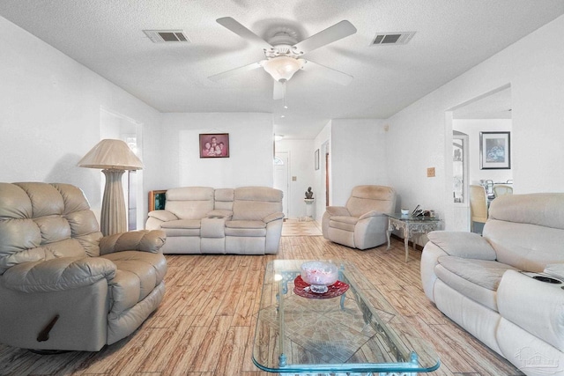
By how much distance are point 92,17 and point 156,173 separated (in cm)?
294

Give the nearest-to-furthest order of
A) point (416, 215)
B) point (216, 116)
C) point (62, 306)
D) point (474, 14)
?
point (62, 306) < point (474, 14) < point (416, 215) < point (216, 116)

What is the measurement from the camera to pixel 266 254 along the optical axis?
395cm

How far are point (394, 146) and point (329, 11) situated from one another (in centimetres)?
359

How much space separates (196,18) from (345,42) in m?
1.32

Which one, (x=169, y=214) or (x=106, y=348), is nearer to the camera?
(x=106, y=348)

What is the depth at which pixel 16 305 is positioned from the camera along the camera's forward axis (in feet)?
5.03

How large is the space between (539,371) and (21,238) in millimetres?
3045

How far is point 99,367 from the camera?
1.52 meters

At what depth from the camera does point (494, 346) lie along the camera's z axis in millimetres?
1564

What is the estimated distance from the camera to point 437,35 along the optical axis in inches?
90.6

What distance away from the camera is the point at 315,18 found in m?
2.05

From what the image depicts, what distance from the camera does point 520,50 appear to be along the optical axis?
2.39 m

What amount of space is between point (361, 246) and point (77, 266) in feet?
11.5

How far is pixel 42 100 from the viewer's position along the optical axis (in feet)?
7.79

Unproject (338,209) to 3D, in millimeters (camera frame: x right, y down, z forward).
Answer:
(1038, 386, 4691)

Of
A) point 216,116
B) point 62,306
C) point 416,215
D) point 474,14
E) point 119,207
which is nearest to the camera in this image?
point 62,306

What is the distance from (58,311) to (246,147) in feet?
12.4

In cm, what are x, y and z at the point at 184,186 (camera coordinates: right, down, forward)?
(-189, -3, 498)

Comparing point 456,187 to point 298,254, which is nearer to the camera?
point 298,254

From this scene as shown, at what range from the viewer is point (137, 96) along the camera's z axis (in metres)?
3.96

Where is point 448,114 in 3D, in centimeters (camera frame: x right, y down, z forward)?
(229, -102, 354)

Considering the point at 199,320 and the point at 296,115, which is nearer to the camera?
the point at 199,320
